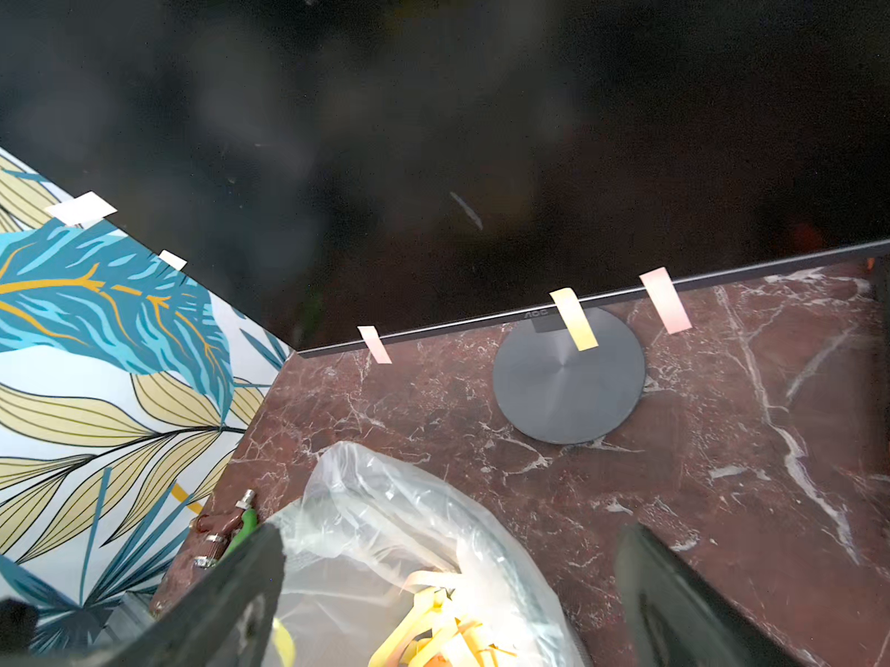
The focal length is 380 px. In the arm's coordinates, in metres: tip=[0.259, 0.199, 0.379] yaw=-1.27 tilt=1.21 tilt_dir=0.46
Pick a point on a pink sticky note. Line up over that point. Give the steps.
Pink sticky note: pixel (658, 281)
Spot straight below the gripper: (540, 599)
Offset right in the image ≈ 0.118 m
Offset up in the image ≈ 0.211 m
Image right, in the arm's axes = (cos(yaw), sin(yaw)) = (cos(-1.27), sin(-1.27)) = (0.296, -0.955)
Image up, in the arm's axes = (-sin(yaw), cos(yaw)) = (0.955, 0.296)
Move = offset right · image right + offset up · image up = 0.118 · (0.296, -0.955) + 0.211 · (0.955, 0.296) = (0.236, -0.050) m
New position = tip + move = (0.259, 0.199) + (0.236, -0.050) = (0.495, 0.149) m
Length of the move = √(0.236² + (-0.050)²) = 0.241 m
Lined up before the move (within 0.02 m)? 0.241 ≥ 0.02, so no
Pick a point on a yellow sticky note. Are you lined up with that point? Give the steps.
Yellow sticky note: pixel (573, 315)
Spot straight below the gripper: (540, 599)
Offset right in the image ≈ 0.046 m
Offset up in the image ≈ 0.219 m
Image right, in the arm's axes = (cos(yaw), sin(yaw)) = (cos(-1.27), sin(-1.27)) = (0.296, -0.955)
Image up, in the arm's axes = (-sin(yaw), cos(yaw)) = (0.955, 0.296)
Move = offset right · image right + offset up · image up = 0.046 · (0.296, -0.955) + 0.219 · (0.955, 0.296) = (0.223, 0.021) m
New position = tip + move = (0.259, 0.199) + (0.223, 0.021) = (0.482, 0.220) m
Length of the move = √(0.223² + 0.021²) = 0.224 m
Lined up (within 0.02 m)? 0.224 ≥ 0.02, so no
